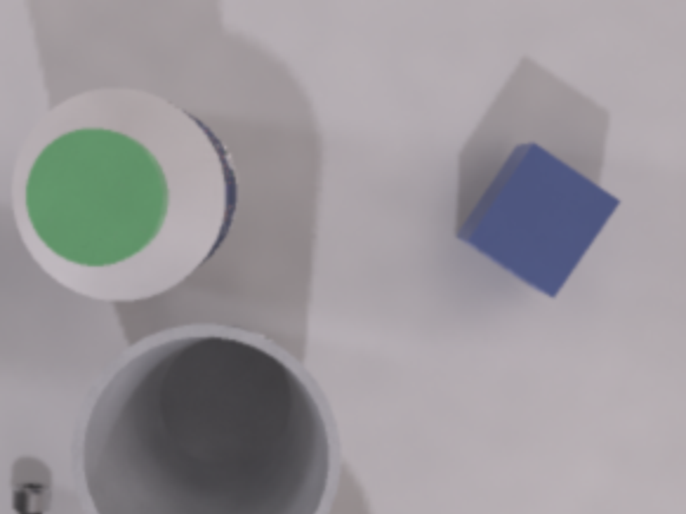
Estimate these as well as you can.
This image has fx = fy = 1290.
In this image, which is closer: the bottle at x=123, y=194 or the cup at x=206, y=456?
The bottle
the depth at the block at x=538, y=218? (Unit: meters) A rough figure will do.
Roughly 0.37 meters
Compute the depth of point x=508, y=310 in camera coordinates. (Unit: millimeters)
Roughly 405 millimeters
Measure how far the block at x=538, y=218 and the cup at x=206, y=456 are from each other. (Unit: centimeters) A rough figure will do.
Roughly 13 centimeters
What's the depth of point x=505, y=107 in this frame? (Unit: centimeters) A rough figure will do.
Roughly 40 centimeters
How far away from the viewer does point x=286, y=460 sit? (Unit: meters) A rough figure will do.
Roughly 0.38 meters
